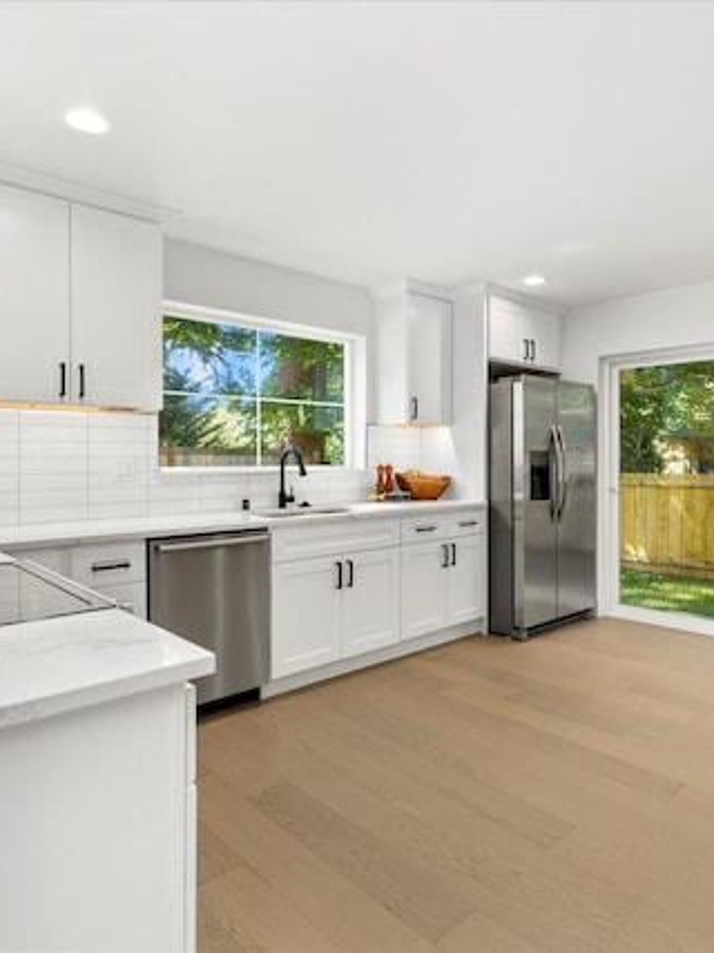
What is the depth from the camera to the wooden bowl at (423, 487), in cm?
436.3
